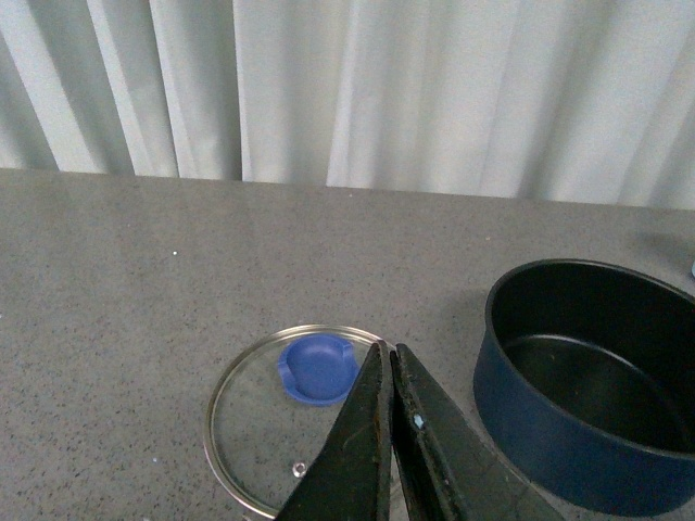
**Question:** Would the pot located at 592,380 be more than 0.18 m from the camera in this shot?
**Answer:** Yes

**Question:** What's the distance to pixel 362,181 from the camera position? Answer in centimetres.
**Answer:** About 65.1 cm

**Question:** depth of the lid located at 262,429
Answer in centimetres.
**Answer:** About 31.6 cm

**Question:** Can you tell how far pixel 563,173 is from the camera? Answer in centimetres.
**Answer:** About 60.7 cm

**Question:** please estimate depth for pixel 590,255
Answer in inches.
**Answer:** About 20.5 in

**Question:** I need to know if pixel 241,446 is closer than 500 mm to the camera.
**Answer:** Yes

